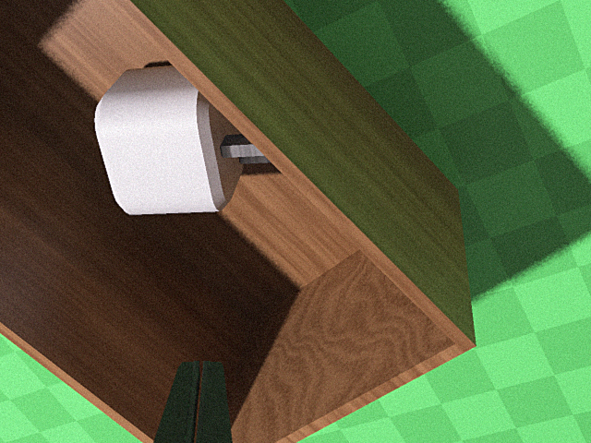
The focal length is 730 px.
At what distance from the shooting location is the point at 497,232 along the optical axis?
265 mm

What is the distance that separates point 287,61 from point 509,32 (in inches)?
2.89

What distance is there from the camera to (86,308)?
0.776 feet

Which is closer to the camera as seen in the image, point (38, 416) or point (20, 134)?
point (20, 134)

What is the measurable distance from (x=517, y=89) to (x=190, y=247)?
0.132 meters

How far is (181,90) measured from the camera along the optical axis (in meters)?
0.214

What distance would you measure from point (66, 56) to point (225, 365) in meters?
0.125

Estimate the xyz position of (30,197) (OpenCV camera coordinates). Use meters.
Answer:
(-0.090, -0.008, 0.245)

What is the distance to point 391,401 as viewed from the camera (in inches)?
12.49

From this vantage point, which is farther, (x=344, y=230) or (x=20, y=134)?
(x=20, y=134)

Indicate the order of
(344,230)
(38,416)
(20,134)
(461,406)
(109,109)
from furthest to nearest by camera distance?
(38,416)
(461,406)
(20,134)
(109,109)
(344,230)

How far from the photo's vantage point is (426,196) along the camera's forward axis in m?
0.228

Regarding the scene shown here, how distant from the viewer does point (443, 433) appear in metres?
0.323

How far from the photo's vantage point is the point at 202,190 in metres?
0.221

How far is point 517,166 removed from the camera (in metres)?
0.250

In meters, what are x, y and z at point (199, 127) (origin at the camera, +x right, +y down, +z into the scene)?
(-0.028, -0.027, 0.211)

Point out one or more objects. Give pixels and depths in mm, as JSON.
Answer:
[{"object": "plug", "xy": [168, 145], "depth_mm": 214}, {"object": "bin", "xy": [168, 283], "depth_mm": 275}]

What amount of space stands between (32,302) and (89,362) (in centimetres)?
2.5
